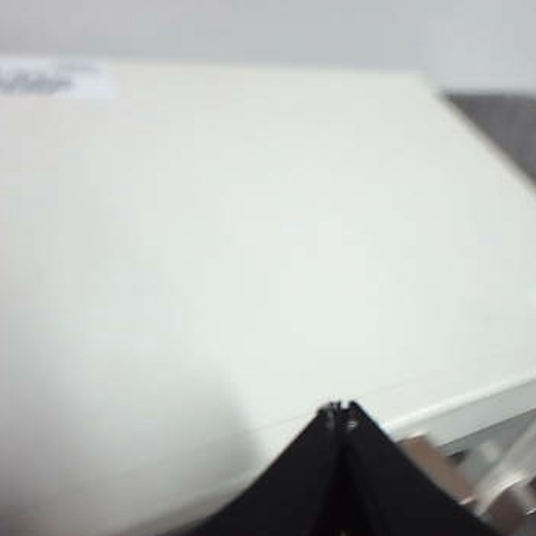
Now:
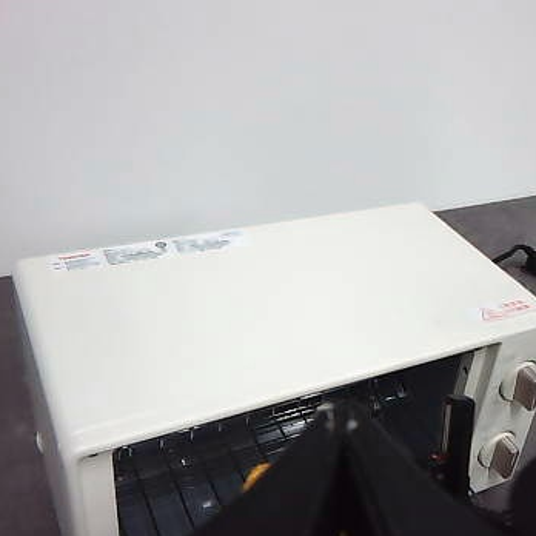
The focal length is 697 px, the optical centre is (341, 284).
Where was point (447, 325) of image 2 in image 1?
[502, 327]
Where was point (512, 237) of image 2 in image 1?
hidden
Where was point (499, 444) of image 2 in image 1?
[502, 493]
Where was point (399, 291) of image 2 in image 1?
[408, 241]
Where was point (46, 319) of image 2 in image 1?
out of view
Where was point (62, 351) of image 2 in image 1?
out of view
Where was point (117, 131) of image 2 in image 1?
out of view
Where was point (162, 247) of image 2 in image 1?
out of view
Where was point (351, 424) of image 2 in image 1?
on the gripper
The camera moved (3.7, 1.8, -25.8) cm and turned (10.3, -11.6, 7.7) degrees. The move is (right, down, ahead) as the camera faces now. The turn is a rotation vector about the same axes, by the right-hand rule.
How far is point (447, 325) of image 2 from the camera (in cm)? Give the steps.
In image 1: (502, 327)
Lens distortion: small
Without the rotation = (502, 327) rotated by (-10.3, 11.6, -7.7) degrees = (681, 429)
Shift in x = 681 - 447 = 234 px
Pixels from centre = 681 - 341 = 340 px
Depth = (focal length × move right - pixels from centre × move ahead) / shift = (697 × 3.7 - 340 × (-25.8)) / 234 = (2578.9 - (-8772)) / 234 = 11350.9 / 234 = 48.5 cm
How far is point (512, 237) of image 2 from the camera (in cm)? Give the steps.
In image 1: hidden, so can't triangulate
Depth by eye ≈ 101.2 cm
